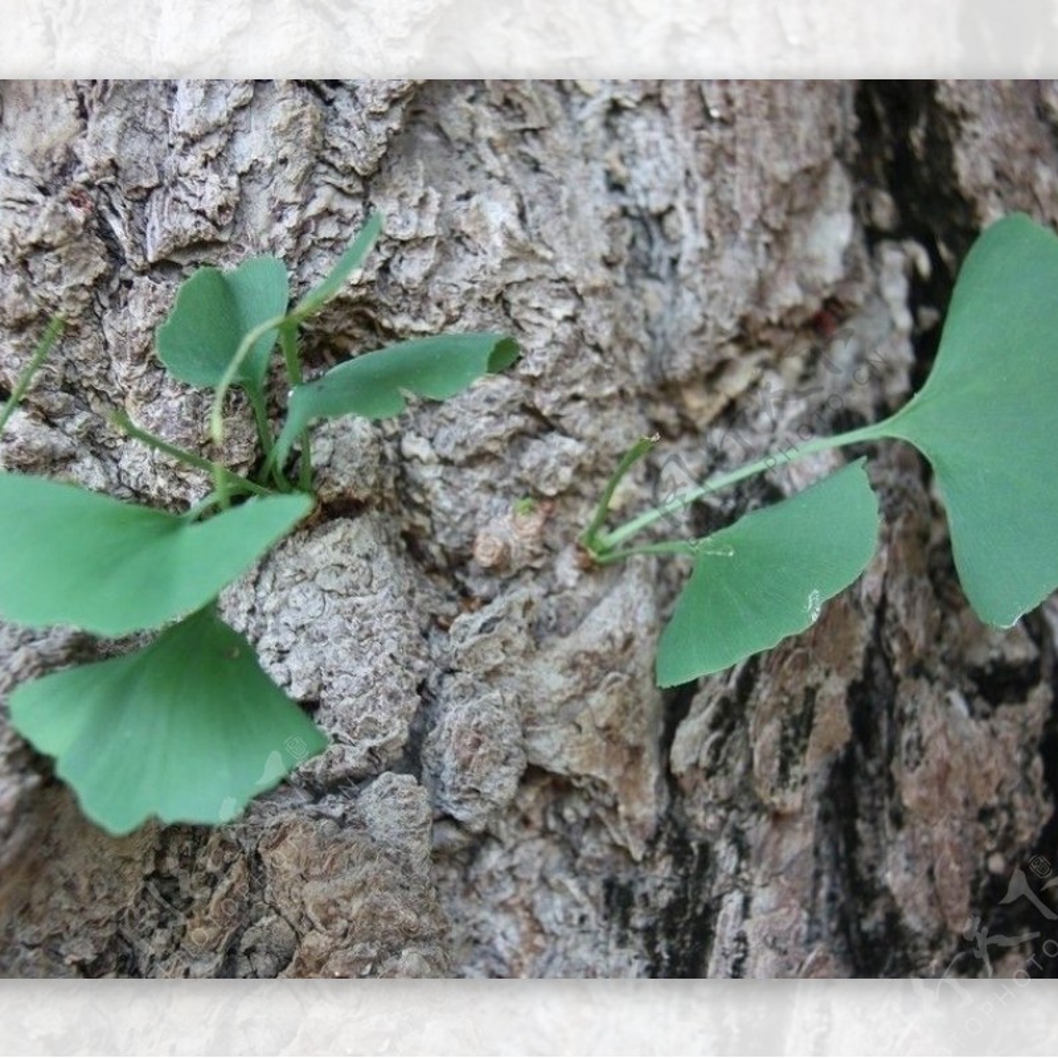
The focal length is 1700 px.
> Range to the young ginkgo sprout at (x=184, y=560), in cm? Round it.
Depth: 22cm.
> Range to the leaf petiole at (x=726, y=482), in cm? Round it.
Depth: 28cm.
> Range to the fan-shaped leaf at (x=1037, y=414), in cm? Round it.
Depth: 26cm.
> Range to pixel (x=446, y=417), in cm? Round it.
Depth: 28cm.
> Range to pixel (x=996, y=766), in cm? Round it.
Depth: 29cm.
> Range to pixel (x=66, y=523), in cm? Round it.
Depth: 22cm.
